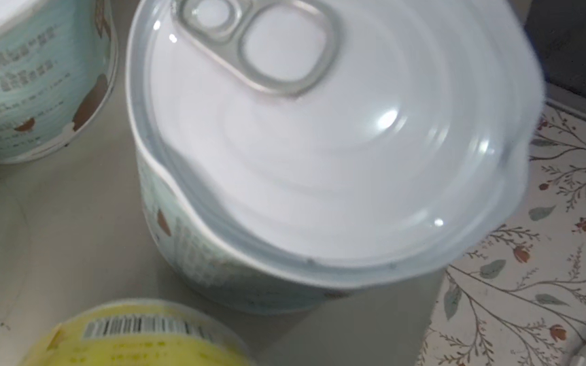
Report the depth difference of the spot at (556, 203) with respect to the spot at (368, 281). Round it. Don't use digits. Twenty-one inches
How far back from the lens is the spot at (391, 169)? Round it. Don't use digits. Four inches
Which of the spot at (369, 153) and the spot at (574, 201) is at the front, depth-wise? The spot at (369, 153)
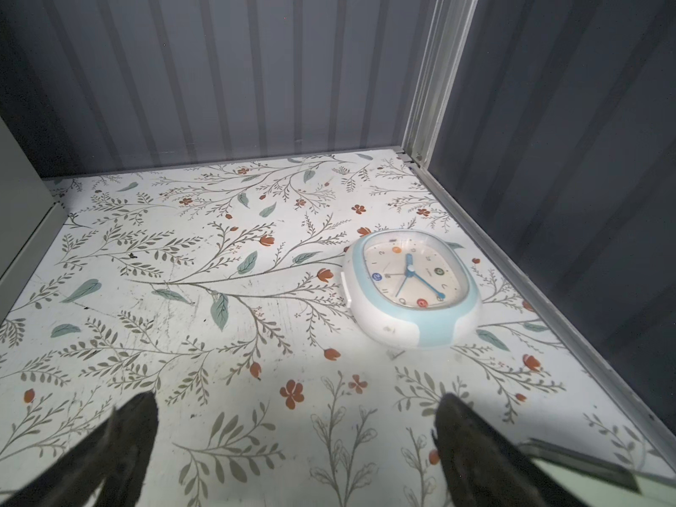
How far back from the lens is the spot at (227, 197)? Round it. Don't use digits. Fourteen inches
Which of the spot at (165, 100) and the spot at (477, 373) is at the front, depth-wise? The spot at (477, 373)
